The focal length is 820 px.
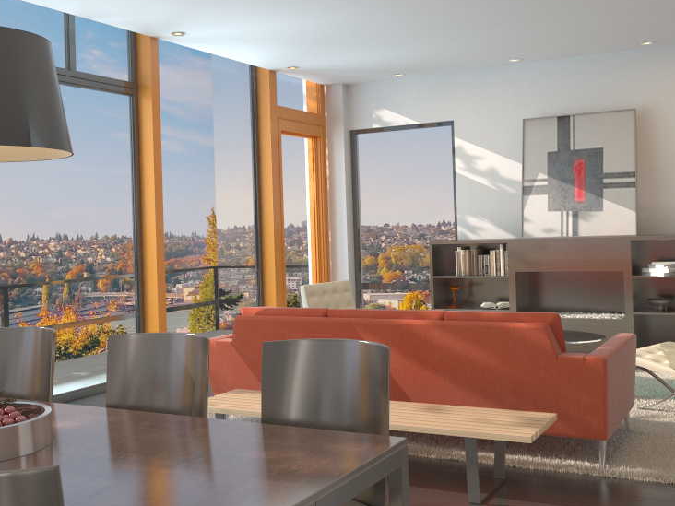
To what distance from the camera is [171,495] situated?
201 cm

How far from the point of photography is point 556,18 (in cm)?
719

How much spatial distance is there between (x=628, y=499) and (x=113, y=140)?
5206 millimetres

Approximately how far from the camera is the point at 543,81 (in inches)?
357

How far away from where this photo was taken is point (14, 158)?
276 centimetres

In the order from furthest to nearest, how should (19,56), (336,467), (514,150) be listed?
1. (514,150)
2. (19,56)
3. (336,467)

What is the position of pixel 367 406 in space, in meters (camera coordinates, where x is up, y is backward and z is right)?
(-0.50, -2.67, 0.10)

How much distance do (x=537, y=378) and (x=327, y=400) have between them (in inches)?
77.5

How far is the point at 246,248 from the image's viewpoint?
29.7 ft

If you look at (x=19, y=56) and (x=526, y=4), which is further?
(x=526, y=4)

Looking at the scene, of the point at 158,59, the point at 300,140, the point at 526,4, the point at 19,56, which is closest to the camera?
the point at 19,56

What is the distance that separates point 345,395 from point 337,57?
6.35 metres

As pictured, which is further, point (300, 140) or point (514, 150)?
point (300, 140)

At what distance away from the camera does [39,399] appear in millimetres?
3405

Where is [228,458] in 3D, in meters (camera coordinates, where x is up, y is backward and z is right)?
(-0.57, -2.31, -0.30)

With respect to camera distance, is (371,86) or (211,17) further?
(371,86)

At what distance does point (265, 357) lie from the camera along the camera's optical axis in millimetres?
2779

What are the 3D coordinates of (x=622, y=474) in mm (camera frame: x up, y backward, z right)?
(-1145, -4277, 1479)

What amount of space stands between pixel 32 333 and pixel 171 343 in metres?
0.75

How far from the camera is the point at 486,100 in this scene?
30.8 feet

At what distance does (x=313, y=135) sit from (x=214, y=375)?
199 inches

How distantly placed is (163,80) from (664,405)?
5255mm

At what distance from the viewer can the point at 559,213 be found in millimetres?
8734
